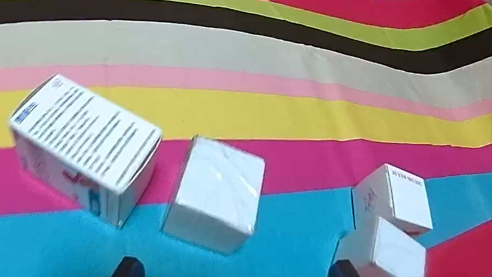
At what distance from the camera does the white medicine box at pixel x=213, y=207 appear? About 14.7 cm.
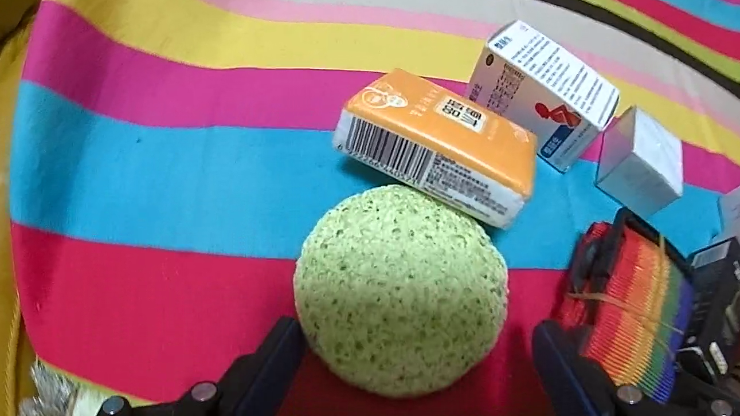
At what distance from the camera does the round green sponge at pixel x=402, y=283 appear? About 12.2 cm.
